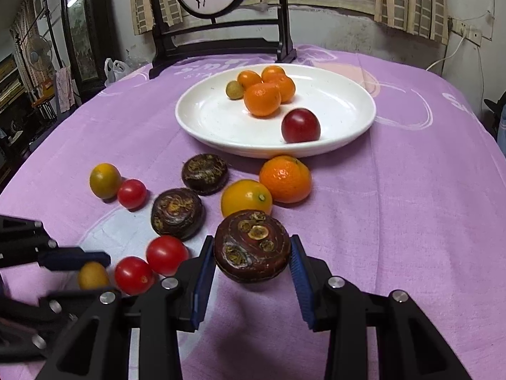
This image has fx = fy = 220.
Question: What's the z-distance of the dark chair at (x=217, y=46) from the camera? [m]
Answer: The dark chair at (x=217, y=46) sits about 0.455 m away.

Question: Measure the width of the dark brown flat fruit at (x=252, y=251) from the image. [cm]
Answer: I'd estimate 4.0 cm.

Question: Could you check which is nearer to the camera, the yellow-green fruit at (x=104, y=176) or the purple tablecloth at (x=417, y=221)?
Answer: Going with the purple tablecloth.

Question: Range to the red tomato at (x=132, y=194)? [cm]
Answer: 18.3 cm from the camera.

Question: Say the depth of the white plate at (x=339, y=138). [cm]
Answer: Around 17.8 cm.

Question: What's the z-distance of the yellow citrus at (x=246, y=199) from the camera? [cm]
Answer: The yellow citrus at (x=246, y=199) sits about 15.0 cm away.

